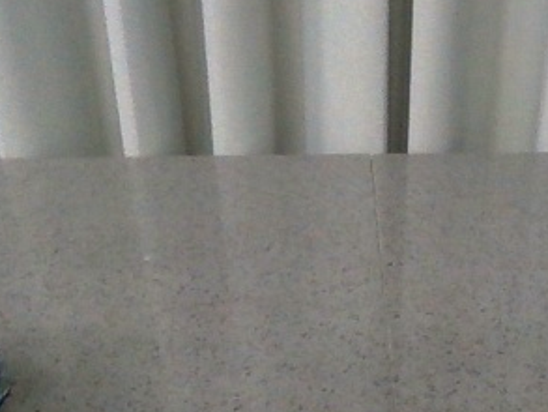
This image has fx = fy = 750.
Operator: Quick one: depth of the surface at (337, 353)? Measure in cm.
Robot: 38.9cm
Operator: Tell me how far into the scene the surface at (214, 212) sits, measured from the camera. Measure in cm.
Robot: 56.2cm
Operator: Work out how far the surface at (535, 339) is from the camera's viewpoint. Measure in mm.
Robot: 392mm
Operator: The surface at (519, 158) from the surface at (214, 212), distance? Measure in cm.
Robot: 27.3cm
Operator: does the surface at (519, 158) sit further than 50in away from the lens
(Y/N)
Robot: N
